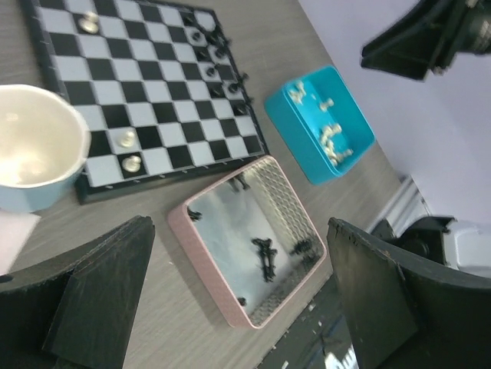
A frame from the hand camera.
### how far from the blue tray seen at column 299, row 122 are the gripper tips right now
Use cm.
Roughly 38.5 cm.

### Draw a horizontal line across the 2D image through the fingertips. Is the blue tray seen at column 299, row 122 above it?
Yes.

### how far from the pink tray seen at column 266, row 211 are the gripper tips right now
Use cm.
Roughly 31.9 cm.

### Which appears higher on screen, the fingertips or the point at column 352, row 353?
The fingertips.

